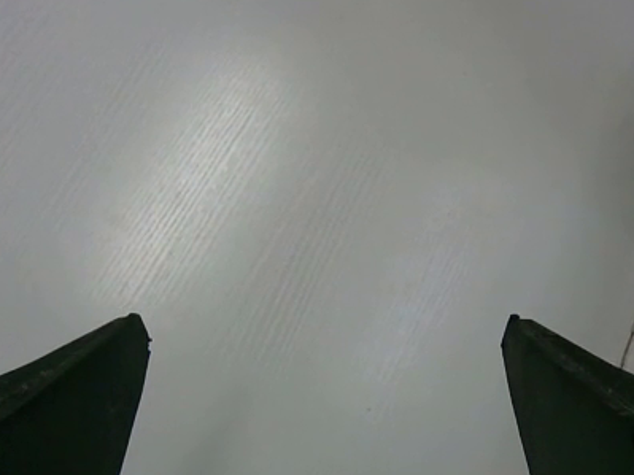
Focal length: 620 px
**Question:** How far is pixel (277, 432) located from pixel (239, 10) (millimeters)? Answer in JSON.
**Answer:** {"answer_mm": 289}

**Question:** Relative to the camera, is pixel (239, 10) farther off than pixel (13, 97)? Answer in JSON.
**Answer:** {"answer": true}

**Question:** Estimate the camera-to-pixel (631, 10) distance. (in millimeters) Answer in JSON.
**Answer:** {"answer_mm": 575}

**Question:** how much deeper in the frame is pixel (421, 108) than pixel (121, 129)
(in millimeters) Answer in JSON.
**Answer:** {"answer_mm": 78}

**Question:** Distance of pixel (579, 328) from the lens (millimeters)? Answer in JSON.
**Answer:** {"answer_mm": 493}

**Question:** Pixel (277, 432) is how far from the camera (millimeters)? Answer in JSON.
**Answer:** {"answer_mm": 400}

